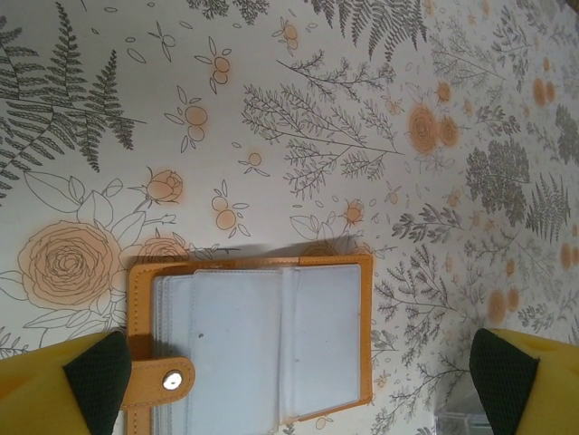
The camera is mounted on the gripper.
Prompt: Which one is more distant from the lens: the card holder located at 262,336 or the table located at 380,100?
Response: The table.

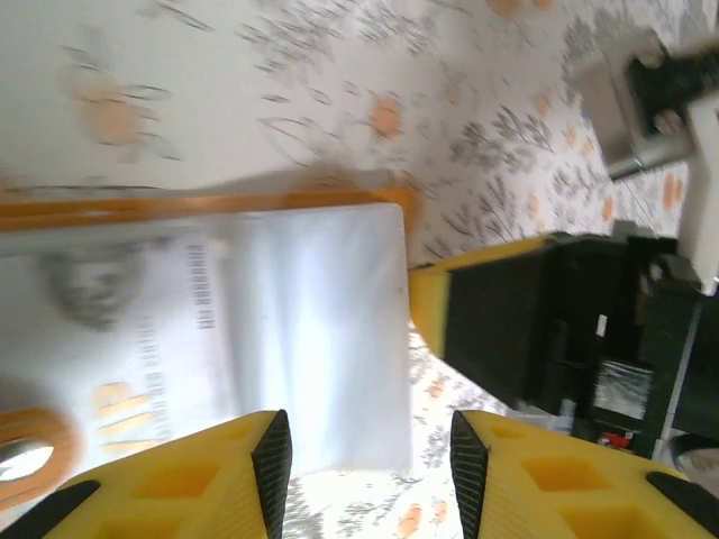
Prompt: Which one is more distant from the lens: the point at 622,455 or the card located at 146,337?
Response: The card located at 146,337.

